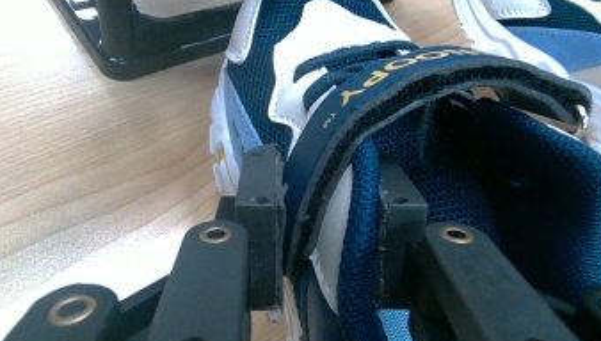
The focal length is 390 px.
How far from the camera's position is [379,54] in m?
0.13

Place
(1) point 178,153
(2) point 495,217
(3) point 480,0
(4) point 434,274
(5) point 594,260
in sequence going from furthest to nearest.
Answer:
(3) point 480,0 → (1) point 178,153 → (2) point 495,217 → (5) point 594,260 → (4) point 434,274

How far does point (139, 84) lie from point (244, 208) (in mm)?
174

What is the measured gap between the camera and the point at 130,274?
0.545 feet

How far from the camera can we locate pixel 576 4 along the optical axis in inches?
8.92

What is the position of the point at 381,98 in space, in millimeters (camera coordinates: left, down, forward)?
(-17, -15, 83)

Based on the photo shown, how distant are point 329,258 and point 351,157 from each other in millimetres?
23

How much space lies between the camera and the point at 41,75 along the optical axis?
0.679 feet

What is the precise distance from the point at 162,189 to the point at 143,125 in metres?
0.04

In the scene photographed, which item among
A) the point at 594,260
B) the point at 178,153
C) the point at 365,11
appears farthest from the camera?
the point at 178,153

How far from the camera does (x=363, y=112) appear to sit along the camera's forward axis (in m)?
0.08

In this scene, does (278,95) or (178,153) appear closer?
(278,95)

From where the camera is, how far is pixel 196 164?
0.21 metres

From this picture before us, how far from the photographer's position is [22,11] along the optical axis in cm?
22.7

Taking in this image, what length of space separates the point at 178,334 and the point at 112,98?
0.19 metres

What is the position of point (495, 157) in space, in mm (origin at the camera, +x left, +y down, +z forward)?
(-56, -4, 113)

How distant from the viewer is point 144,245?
0.572 ft

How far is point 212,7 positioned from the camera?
261 millimetres

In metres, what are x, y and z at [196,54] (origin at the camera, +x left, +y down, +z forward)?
(0.066, -0.073, 0.244)

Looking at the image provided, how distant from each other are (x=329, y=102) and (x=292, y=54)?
0.138 ft

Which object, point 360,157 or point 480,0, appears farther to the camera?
point 480,0

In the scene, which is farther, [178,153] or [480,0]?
[480,0]

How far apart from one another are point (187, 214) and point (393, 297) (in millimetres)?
131
